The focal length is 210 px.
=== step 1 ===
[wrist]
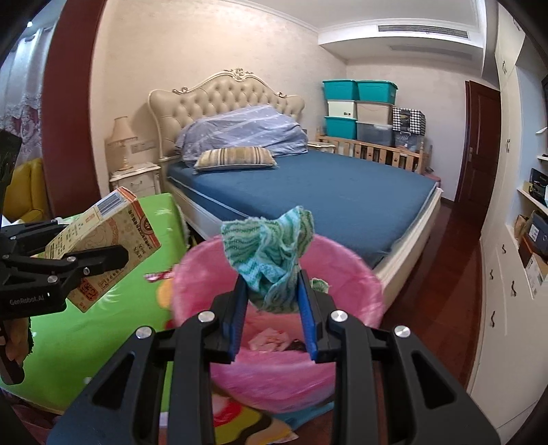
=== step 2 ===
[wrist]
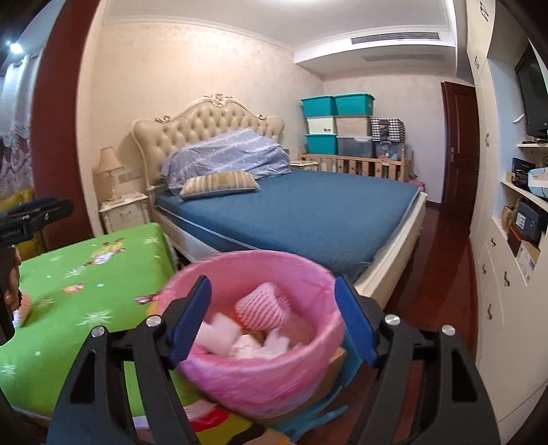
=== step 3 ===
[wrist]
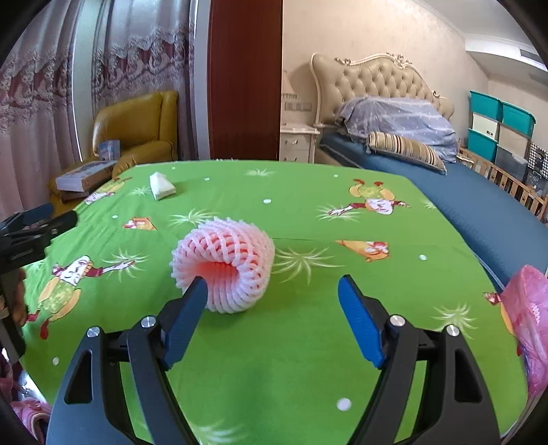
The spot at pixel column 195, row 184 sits 1.3 feet from the camera.
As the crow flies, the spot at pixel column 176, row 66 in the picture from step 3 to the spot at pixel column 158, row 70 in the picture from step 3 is 0.6 feet.
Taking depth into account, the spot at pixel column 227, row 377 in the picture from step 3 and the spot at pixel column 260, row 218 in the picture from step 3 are 0.7 feet apart.
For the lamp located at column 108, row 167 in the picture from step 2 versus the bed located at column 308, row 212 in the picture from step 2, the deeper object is the lamp.
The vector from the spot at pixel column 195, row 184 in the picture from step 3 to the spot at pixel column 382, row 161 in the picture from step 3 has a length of 3.5 feet.
